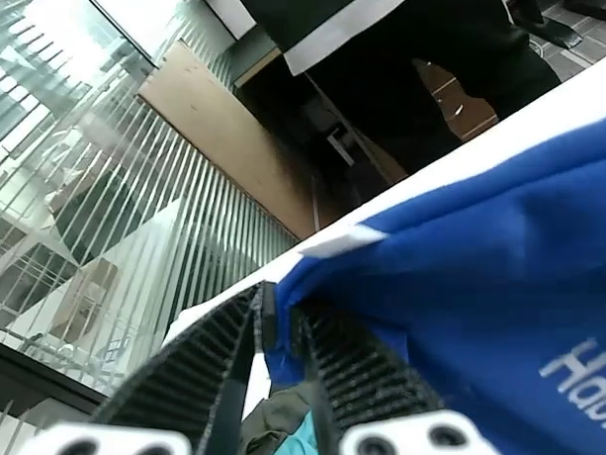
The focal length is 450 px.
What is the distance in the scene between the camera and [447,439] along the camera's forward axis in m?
0.076

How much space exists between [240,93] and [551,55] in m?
1.312

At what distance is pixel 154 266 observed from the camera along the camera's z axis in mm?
986

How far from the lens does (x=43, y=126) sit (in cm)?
100.4

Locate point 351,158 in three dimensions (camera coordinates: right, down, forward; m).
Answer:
(0.251, -0.355, 2.309)

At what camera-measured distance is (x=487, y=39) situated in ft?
3.365

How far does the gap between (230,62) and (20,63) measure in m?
1.449

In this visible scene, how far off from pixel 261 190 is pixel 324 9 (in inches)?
28.61

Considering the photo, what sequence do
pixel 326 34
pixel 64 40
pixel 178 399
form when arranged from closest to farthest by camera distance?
pixel 178 399
pixel 326 34
pixel 64 40

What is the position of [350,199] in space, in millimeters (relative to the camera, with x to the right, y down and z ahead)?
(220, -131, 2065)

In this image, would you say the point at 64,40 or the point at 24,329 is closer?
the point at 24,329

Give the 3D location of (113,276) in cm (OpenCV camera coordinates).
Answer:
(-37.8, 9.8, 89.2)

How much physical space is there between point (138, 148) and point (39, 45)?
36.2 centimetres

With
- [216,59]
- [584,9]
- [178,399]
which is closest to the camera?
[178,399]

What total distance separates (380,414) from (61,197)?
3.231 feet

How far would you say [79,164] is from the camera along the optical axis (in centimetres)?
101.3

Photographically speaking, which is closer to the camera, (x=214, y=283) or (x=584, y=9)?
(x=214, y=283)

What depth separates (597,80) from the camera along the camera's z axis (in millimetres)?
504

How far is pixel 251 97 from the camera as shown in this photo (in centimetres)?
218.2

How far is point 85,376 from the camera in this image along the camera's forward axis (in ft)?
2.401

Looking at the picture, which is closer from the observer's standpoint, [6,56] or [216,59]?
[6,56]

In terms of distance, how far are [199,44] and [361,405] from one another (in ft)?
7.759

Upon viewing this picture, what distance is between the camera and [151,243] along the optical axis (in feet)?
3.368
